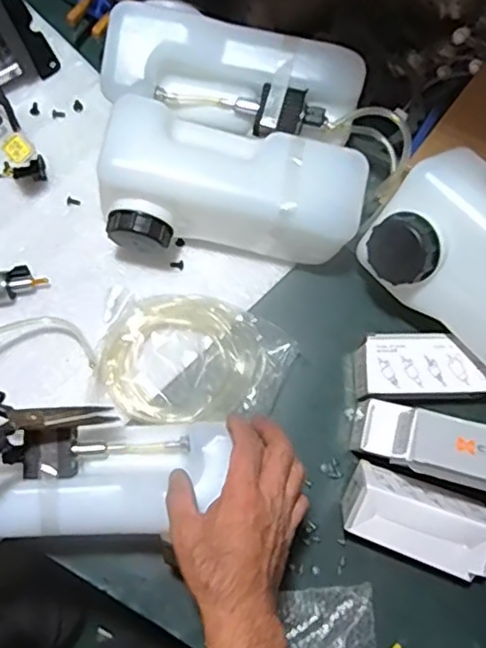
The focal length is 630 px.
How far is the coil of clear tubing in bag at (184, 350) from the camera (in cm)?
68.0
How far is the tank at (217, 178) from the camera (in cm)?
64.2
